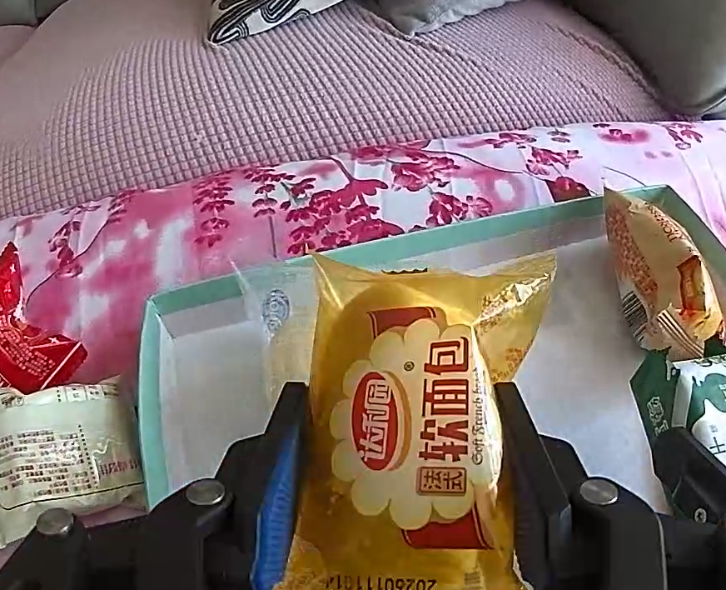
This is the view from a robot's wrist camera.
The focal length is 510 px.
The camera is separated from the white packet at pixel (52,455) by 7 inches.
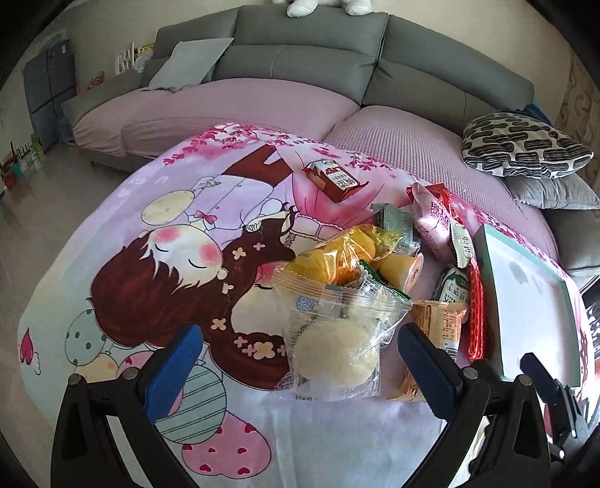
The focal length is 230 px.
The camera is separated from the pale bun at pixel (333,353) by 5 inches.
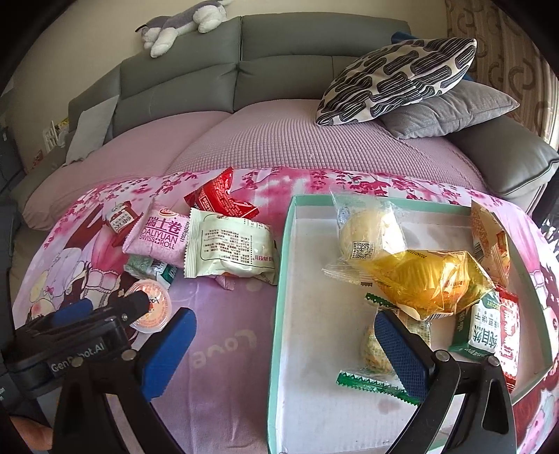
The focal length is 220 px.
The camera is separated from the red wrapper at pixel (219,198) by 8 inches.
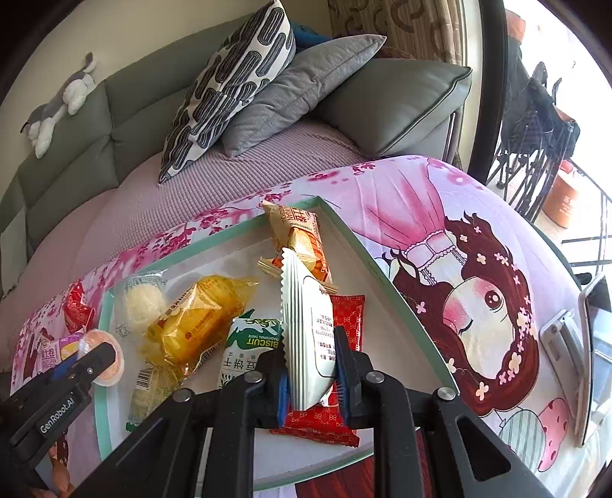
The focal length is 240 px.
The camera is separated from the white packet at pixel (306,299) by 4 inches.
